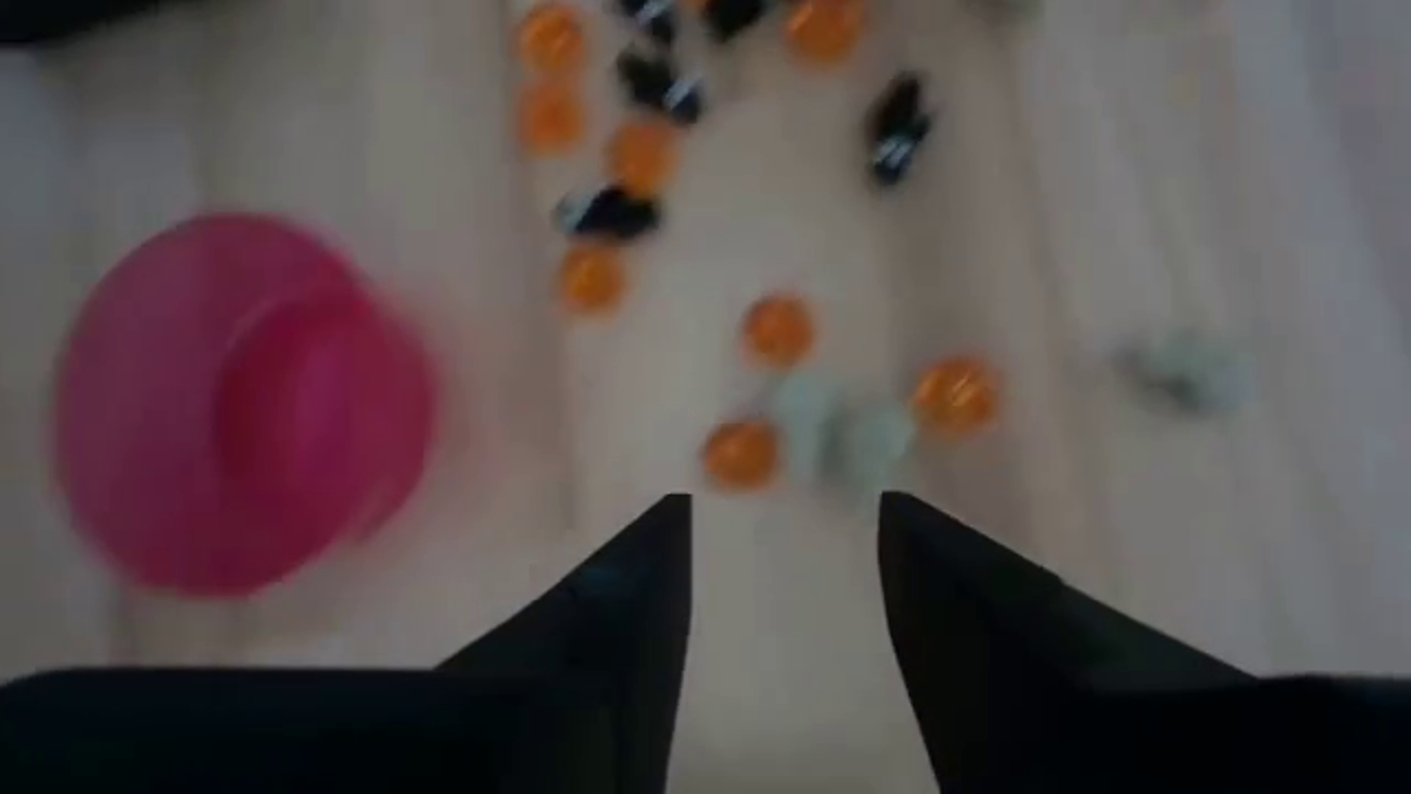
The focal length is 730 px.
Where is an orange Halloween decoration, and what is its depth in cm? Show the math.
Location: (957, 389)
Edge pixels: (913, 394), (997, 394)
Apparent size = 997 - 913 = 84 px
True size ~ 2.5 cm
Depth = focal length * true size / apparent size = 730 * 2.5 / 84 = 21.7 cm
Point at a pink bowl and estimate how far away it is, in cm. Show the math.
Location: (248, 395)
Edge pixels: (92, 540), (363, 287)
Apparent size = sqrt((363 - 92)**2 + (540 - 287)**2) = 371 px
True size ~ 12.8 cm
Depth = focal length * true size / apparent size = 730 * 12.8 / 371 = 25.2 cm
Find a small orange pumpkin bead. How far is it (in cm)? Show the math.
Location: (781, 334)
Edge pixels: (779, 294), (779, 367)
Apparent size = 367 - 294 = 73 px
True size ~ 2.4 cm
Depth = focal length * true size / apparent size = 730 * 2.4 / 73 = 24.0 cm
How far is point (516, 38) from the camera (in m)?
0.267
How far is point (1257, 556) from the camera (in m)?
0.209
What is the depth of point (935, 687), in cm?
8.4
